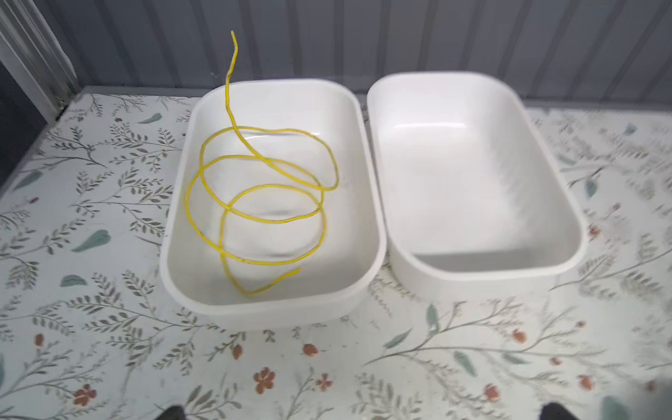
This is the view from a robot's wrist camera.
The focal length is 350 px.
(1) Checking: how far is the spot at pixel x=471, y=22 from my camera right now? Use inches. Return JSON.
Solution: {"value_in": 17.3}
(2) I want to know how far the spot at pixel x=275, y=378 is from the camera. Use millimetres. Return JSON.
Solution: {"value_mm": 271}
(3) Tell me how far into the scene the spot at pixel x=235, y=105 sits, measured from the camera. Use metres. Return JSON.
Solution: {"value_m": 0.386}
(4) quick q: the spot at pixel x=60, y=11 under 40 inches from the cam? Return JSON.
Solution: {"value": true}
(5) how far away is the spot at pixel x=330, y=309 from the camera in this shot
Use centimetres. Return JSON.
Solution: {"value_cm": 25.8}
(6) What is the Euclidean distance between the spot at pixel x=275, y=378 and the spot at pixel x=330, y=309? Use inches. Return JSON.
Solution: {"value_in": 2.7}
